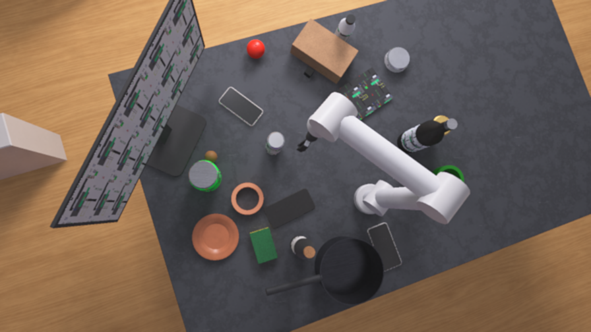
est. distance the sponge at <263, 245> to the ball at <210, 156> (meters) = 0.33
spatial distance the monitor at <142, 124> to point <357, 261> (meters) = 0.79
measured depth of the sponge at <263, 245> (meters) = 1.22
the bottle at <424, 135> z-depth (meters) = 1.14
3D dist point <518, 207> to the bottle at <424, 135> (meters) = 0.52
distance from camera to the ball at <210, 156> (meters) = 1.22
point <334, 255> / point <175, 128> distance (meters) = 0.67
